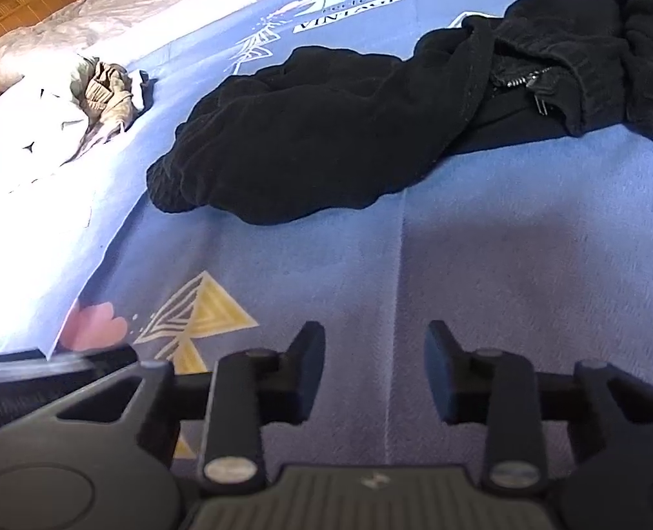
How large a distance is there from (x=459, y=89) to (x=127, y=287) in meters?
0.266

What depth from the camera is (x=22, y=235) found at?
1.789 ft

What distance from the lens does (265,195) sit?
0.285m

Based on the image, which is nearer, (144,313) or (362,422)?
(362,422)

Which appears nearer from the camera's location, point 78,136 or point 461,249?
point 461,249

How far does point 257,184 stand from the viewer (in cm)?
28.3

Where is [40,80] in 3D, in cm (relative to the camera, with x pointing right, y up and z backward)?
(-44.4, 26.5, -59.6)

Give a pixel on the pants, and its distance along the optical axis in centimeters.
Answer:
(448, 95), 24.0 centimeters

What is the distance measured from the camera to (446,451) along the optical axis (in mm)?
165

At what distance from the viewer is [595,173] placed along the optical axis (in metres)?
0.227

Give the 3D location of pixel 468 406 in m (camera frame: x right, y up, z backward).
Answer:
(0.028, -0.030, -0.092)

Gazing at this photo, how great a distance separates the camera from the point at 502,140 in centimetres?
26.0

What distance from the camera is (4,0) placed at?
1290 mm

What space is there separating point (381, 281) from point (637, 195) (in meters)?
0.141

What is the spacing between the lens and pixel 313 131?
267mm

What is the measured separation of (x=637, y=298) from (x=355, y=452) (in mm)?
134

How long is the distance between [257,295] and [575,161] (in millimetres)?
197

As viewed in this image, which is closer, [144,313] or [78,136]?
[144,313]
